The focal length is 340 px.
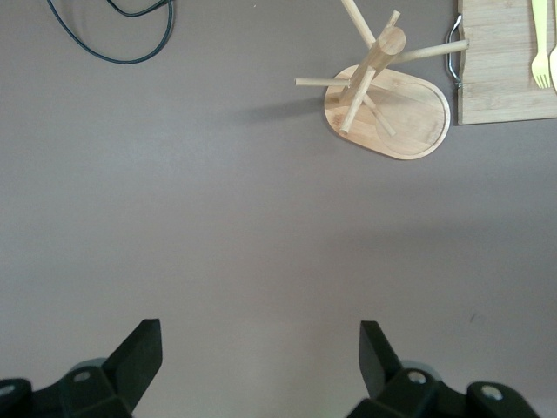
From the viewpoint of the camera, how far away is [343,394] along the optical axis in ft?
2.20

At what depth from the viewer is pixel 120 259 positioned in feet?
2.11

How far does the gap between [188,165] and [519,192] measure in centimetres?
59.5

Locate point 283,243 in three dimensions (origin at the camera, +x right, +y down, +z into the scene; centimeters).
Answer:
(0.4, 5.7, 62.7)

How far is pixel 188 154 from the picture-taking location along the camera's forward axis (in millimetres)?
610

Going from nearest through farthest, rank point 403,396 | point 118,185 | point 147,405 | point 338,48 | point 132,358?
point 403,396 → point 132,358 → point 338,48 → point 118,185 → point 147,405

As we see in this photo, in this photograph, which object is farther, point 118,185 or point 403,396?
point 118,185

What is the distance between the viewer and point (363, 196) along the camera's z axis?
0.61m

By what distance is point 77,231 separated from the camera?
25.15 inches

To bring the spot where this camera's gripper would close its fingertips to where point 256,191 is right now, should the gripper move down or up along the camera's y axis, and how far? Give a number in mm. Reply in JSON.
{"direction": "up", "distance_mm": 102}

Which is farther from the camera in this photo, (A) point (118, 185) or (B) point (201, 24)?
(A) point (118, 185)

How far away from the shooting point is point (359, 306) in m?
0.64

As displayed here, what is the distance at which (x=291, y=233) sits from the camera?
624mm

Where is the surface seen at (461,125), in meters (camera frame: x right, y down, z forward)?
(0.314, -0.151, 0.583)

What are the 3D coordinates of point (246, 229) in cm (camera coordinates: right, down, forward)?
(-6.4, 3.1, 62.6)

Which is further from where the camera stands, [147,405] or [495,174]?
[147,405]

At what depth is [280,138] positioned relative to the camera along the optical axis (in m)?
0.60

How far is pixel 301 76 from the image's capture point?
0.58 meters

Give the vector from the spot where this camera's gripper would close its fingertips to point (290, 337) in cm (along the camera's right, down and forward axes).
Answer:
(2.8, 18.0, 49.1)

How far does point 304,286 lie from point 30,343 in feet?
1.86

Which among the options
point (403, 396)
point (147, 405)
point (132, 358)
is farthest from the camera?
point (147, 405)

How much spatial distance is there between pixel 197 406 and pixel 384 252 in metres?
0.49

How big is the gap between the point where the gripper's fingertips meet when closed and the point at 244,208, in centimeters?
46.5

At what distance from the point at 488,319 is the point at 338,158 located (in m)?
0.42

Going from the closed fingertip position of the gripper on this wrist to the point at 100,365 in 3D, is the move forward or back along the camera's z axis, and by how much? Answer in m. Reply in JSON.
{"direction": "back", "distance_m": 0.047}

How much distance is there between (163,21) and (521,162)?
0.67 metres

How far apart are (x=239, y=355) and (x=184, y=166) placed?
0.38m
